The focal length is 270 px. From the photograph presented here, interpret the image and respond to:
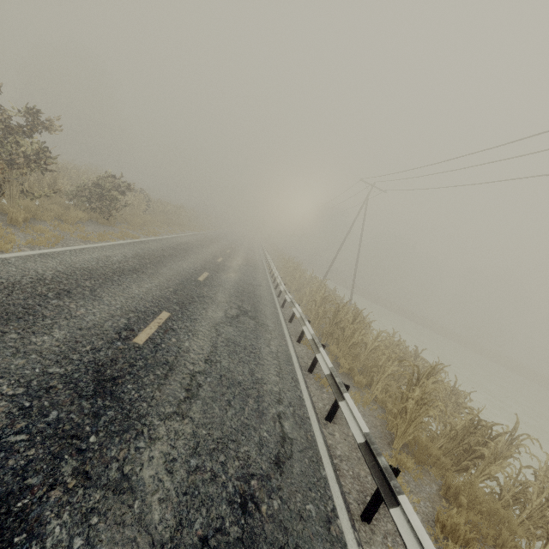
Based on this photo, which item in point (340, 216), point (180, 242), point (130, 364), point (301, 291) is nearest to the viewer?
point (130, 364)

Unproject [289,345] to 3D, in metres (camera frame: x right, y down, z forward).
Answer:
(0.48, 2.24, 8.70)

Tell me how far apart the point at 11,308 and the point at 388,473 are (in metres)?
6.02

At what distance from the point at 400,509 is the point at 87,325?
17.3ft

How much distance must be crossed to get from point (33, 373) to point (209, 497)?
2585 mm

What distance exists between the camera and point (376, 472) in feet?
12.1

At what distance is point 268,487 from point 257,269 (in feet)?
58.8

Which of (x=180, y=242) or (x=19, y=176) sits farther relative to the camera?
(x=180, y=242)

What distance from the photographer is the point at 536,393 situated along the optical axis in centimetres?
3297

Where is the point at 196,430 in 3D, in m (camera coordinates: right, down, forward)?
(-1.04, 2.09, 3.69)

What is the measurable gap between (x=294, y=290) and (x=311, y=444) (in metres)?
16.0

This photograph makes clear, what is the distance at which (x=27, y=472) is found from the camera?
2.39m

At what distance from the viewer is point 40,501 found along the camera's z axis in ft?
7.38

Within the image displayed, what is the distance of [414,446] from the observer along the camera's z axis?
6.42 m

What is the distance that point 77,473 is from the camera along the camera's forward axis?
8.41ft

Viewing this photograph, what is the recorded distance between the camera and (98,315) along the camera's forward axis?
5.22 meters

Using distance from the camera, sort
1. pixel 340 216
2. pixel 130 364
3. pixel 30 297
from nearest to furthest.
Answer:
pixel 130 364, pixel 30 297, pixel 340 216

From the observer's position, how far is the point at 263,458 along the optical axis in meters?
3.80

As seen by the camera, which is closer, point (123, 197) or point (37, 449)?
point (37, 449)

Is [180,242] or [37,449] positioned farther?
[180,242]
